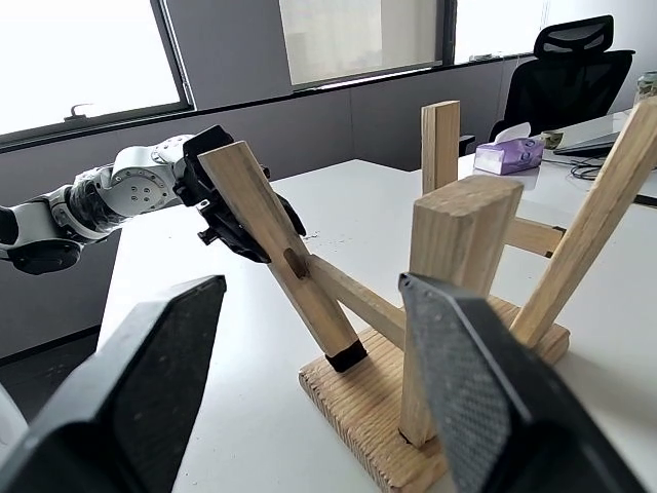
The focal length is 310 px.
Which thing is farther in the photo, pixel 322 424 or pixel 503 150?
pixel 503 150

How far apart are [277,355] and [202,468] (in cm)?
12.4

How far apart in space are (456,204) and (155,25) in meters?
1.564

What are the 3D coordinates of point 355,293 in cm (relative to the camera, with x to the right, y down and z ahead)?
(2.1, 2.0, 20.9)

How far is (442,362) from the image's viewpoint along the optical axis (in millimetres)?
77

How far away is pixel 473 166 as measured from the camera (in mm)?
814

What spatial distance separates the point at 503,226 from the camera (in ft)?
0.430

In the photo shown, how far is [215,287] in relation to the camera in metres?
0.098

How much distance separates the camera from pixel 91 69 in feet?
3.821

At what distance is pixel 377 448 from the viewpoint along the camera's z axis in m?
0.222

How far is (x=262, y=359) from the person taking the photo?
351 mm

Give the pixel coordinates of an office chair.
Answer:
(575, 61)

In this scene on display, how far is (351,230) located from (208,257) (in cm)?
27.7

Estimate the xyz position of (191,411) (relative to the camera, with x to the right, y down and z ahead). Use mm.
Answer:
(-34, 38, 80)

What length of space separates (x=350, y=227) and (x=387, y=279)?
0.649 feet

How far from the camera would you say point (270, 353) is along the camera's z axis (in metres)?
0.357

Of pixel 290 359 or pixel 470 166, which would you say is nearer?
pixel 290 359

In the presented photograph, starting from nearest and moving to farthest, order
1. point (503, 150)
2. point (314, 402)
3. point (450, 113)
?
point (450, 113) → point (314, 402) → point (503, 150)
